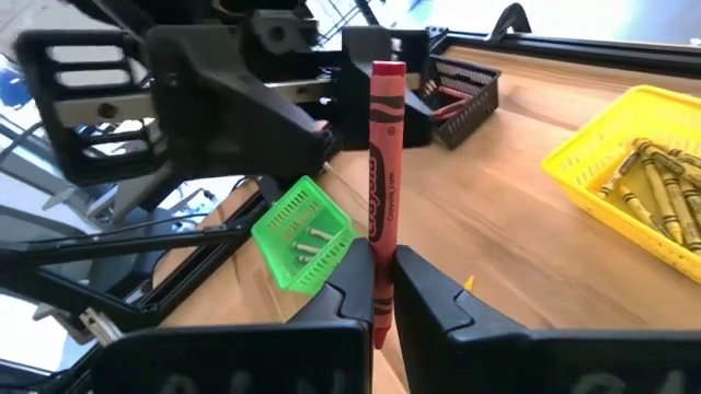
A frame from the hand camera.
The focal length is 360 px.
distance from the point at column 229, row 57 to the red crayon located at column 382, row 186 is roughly 8.3 cm
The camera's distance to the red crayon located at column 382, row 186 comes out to 9.0 cm.
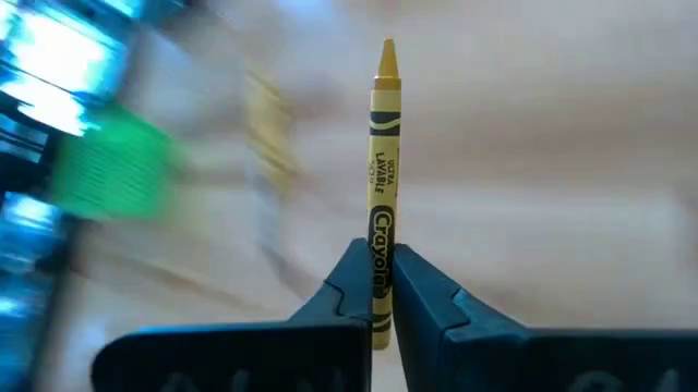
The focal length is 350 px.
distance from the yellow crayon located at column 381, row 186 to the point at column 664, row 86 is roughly 14.3 cm
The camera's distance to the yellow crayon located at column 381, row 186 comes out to 9.3 cm.
